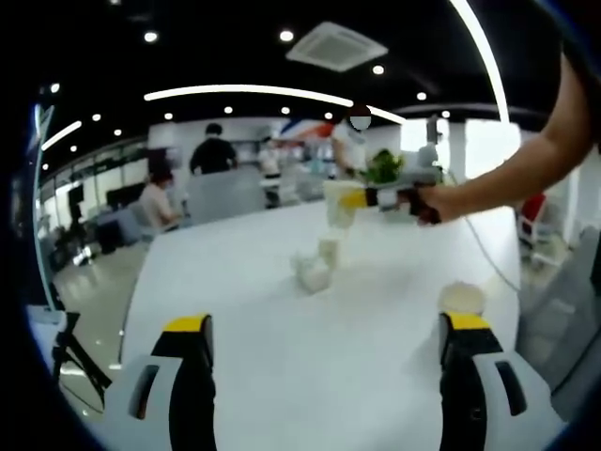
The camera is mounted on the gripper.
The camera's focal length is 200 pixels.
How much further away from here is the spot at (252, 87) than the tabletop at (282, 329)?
The gap is 97.6 inches.

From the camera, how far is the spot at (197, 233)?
It's roughly 30.9 inches from the lens.

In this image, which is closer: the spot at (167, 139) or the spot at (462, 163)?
The spot at (167, 139) is the nearer one.

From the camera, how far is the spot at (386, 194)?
About 12.6 inches from the camera.

